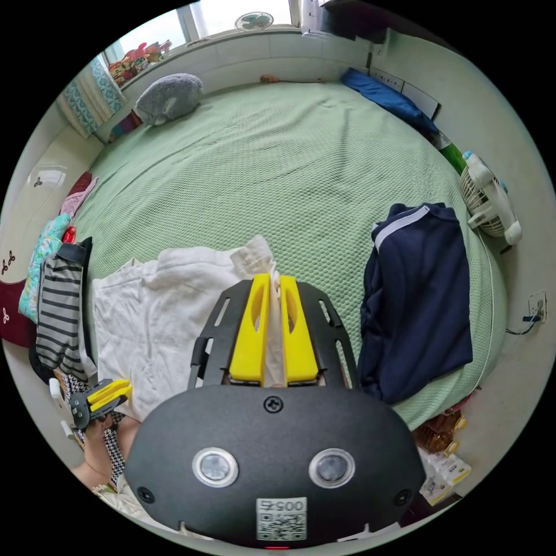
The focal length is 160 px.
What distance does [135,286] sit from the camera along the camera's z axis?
28.4 cm

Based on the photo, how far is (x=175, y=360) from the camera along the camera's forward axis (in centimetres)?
23.6

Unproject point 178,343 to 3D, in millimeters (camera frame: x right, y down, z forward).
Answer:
(-178, 111, 241)

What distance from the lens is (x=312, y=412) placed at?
43 millimetres

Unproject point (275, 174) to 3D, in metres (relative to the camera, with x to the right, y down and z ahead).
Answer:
(-0.007, -0.226, 0.302)

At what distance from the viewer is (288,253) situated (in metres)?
0.26

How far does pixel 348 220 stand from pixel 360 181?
0.415 feet

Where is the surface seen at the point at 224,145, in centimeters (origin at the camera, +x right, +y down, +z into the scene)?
(-15.9, -39.1, 35.7)

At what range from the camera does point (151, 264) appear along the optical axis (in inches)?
10.96

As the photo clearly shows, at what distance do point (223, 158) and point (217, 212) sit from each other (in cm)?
18.6

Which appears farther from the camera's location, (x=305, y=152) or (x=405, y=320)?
(x=305, y=152)

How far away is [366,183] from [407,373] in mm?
370

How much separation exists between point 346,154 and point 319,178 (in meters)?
0.14

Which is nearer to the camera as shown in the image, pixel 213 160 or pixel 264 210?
pixel 264 210

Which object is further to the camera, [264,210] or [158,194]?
[158,194]

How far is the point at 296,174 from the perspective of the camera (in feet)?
0.97

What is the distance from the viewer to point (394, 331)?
0.18 metres

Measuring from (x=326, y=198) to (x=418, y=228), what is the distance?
0.569 ft

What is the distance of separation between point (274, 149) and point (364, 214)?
0.28m

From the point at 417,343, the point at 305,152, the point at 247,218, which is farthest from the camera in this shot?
the point at 305,152

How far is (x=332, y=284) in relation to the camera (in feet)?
0.79

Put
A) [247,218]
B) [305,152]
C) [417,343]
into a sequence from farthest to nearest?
[305,152] → [247,218] → [417,343]

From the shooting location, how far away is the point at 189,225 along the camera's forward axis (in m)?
0.29
